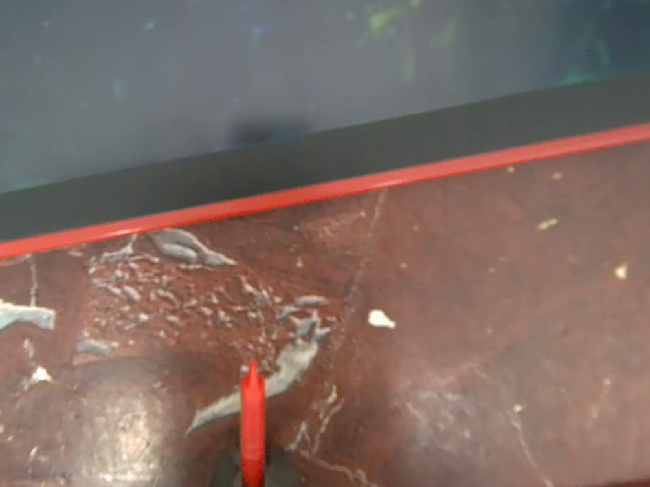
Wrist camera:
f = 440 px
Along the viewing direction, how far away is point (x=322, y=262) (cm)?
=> ~9.3 cm
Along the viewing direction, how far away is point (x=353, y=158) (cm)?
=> ~8.7 cm
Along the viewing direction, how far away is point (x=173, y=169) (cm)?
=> ~8.2 cm
